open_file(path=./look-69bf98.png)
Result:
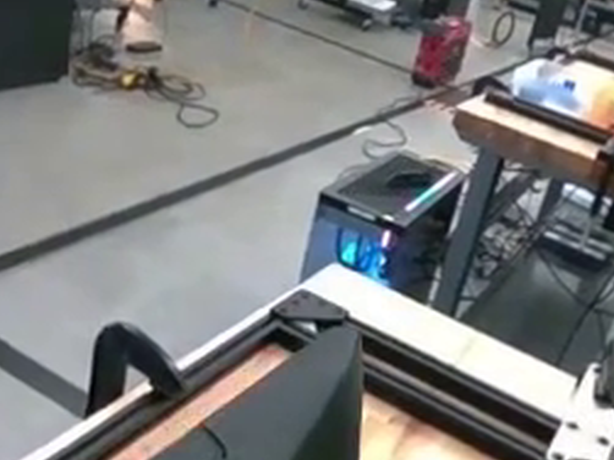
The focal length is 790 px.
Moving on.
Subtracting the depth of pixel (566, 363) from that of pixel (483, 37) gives 3.1 m.
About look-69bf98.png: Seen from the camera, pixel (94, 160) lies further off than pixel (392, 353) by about 2.4 m.
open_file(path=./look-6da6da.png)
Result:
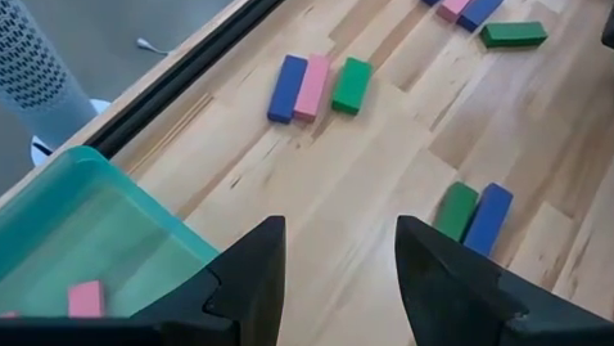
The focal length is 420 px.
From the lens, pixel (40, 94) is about 0.9 m away.
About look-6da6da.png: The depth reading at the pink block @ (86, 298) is 0.3 m.
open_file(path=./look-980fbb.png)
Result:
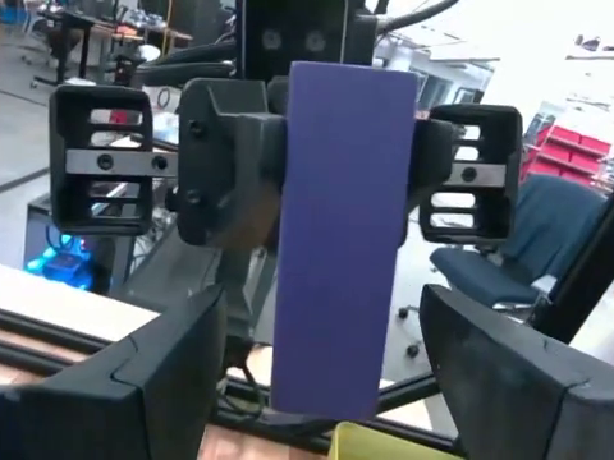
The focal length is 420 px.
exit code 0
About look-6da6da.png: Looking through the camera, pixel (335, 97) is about 0.4 m away.
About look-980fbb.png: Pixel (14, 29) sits 4.8 m from the camera.
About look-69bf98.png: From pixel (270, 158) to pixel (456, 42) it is 2.0 m.
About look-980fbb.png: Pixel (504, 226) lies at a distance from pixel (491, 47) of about 5.0 m.
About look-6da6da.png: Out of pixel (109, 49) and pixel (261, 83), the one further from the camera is pixel (109, 49).
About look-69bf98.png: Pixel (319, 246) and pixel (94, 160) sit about 1.4 m from each other.
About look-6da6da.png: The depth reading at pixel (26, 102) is 0.9 m.
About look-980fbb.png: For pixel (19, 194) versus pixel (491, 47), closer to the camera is pixel (19, 194).
